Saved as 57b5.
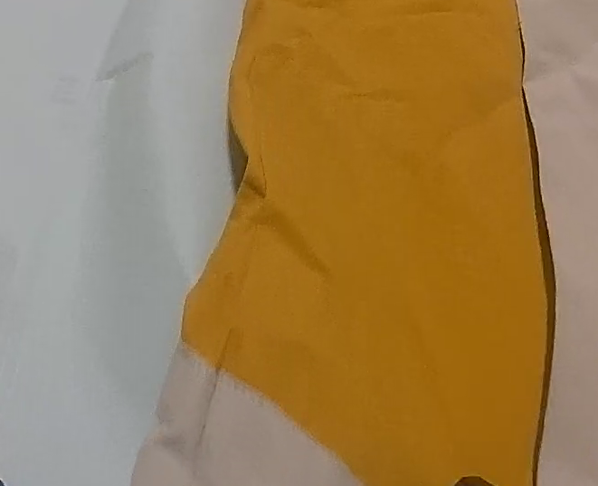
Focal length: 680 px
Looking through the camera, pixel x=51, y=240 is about 19.3 centimeters away.
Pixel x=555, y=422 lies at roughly 15.8 centimeters from the camera.
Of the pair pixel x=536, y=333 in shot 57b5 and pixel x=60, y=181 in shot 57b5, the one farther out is pixel x=60, y=181 in shot 57b5.
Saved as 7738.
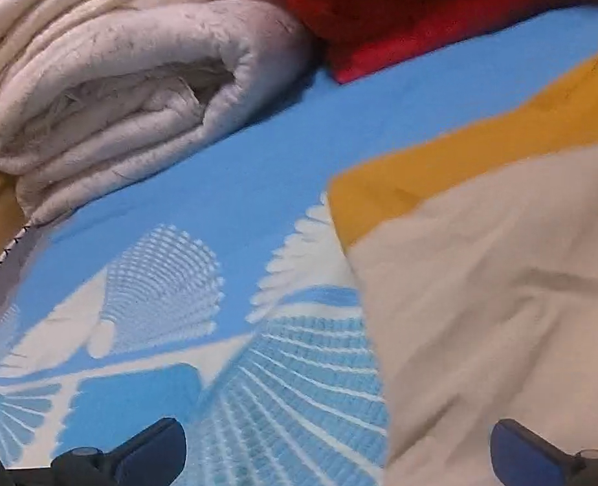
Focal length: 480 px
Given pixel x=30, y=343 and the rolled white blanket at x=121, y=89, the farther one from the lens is the rolled white blanket at x=121, y=89.
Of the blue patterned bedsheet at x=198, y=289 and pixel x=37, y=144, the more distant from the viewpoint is pixel x=37, y=144.
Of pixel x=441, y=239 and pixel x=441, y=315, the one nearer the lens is pixel x=441, y=315.
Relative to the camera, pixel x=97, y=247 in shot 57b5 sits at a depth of 19.2 centimeters.
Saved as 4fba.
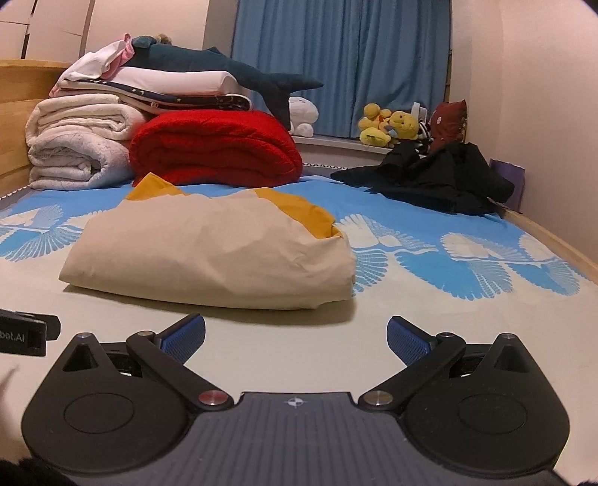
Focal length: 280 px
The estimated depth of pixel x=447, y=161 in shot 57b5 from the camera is 19.2 centimeters.
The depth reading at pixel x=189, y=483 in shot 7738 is 20.2 centimeters.
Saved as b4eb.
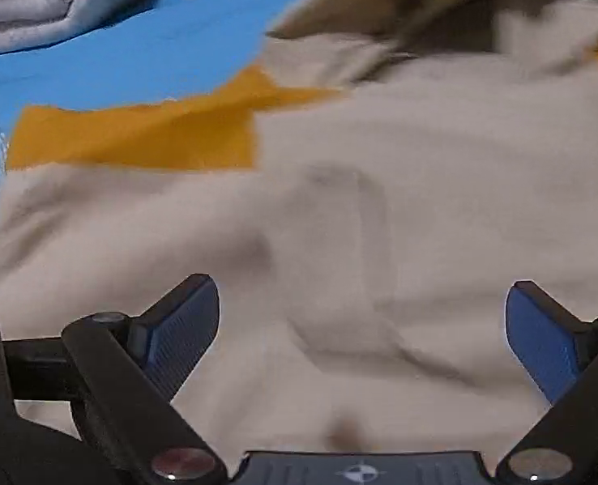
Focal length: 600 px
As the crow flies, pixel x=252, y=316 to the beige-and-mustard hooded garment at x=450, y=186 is 10.7 centimeters.
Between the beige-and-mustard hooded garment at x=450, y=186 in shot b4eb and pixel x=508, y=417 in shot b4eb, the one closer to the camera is pixel x=508, y=417 in shot b4eb.
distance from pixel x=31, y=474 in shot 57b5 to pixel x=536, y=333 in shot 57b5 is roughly 13.7 centimeters
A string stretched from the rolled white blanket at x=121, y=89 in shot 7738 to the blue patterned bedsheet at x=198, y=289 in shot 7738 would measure 39.7 centimeters.
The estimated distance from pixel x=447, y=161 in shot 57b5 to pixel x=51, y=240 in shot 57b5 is 11.9 centimeters.
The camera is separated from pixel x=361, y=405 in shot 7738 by 19.5 centimeters.
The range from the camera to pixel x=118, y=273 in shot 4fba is 29.3 centimeters.
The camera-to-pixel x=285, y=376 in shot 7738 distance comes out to 23.0 centimeters.
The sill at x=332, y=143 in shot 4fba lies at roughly 132.7 centimeters from the camera.
